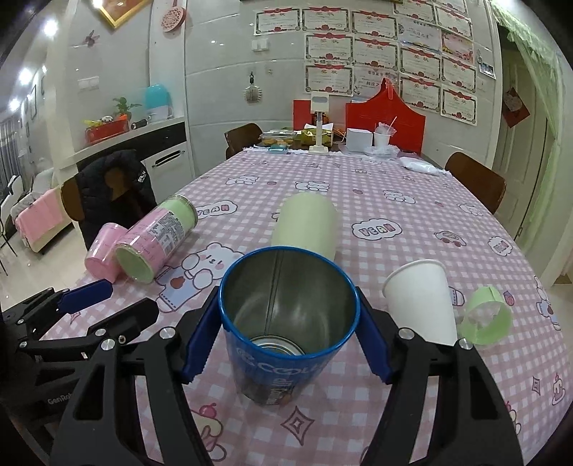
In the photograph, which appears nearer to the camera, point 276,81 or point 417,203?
point 417,203

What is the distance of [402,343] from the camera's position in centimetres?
6.9

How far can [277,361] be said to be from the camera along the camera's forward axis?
7.9cm

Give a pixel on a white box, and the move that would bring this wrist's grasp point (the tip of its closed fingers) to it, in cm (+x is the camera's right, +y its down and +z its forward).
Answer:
[358,140], offset (29.2, -41.3, 67.0)

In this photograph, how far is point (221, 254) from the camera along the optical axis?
0.985 ft

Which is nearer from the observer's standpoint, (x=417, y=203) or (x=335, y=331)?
(x=335, y=331)

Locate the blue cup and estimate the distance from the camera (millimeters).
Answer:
(287, 323), 150 millimeters

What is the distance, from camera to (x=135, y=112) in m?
1.073

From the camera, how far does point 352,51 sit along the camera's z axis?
0.872m

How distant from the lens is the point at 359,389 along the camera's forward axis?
146 millimetres

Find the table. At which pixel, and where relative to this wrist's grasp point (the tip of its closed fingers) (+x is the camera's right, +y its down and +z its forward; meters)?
(412, 186), offset (0.339, -0.163, 0.386)

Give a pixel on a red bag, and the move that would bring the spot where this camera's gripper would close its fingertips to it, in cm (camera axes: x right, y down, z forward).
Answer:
(387, 118), offset (49.3, -59.6, 75.9)

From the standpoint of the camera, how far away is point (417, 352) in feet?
0.205

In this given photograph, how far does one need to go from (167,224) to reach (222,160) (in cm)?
131.4

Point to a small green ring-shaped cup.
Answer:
[489, 315]

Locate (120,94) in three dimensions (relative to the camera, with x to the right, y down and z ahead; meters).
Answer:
(-1.111, -0.941, 0.941)

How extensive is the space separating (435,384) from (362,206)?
0.342 metres

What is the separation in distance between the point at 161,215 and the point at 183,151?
4.481ft

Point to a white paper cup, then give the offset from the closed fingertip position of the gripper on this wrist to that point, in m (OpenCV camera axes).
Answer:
[423,301], offset (0.114, 0.020, 0.024)

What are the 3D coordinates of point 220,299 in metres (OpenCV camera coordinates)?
(-0.030, 0.030, 0.097)

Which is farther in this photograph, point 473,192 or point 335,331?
point 473,192

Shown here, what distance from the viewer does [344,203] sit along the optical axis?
0.429 metres

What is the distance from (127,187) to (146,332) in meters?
0.929
